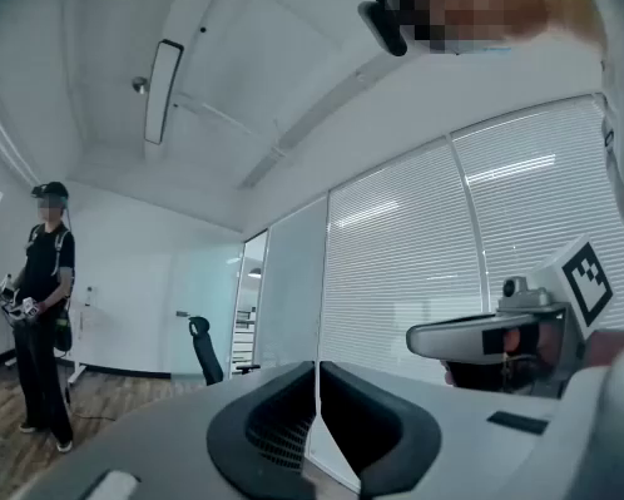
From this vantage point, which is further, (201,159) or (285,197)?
(201,159)

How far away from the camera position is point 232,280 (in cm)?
307.9

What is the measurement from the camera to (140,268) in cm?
218.8

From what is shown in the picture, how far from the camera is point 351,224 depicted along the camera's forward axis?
151.6 cm

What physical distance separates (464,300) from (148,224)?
145.16 inches

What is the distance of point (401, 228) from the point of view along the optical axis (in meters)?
1.174

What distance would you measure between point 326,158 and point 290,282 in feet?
4.621

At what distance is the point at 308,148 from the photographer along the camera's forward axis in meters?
2.373

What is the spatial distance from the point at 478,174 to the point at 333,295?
1.266 metres

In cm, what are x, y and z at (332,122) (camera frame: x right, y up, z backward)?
(25.2, 159.4, -214.2)

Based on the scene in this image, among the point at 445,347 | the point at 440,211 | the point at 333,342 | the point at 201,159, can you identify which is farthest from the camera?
the point at 201,159

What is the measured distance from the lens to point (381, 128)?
152.0 centimetres

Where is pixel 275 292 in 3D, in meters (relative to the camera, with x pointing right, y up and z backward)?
(-0.423, -0.483, -2.092)

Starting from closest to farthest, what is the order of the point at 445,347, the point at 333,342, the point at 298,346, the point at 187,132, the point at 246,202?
1. the point at 445,347
2. the point at 333,342
3. the point at 298,346
4. the point at 187,132
5. the point at 246,202

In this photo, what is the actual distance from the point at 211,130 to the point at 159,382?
12.097ft

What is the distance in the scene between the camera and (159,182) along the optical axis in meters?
2.604

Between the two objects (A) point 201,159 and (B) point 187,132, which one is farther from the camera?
(A) point 201,159

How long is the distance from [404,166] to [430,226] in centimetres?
53.5

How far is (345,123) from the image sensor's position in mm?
1939

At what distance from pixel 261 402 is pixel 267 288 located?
7.472ft

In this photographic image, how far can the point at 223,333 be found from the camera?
277.1 cm

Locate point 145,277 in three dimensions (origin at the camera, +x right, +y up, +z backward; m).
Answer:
(-2.417, -0.345, -2.213)

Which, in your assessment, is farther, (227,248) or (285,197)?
(227,248)
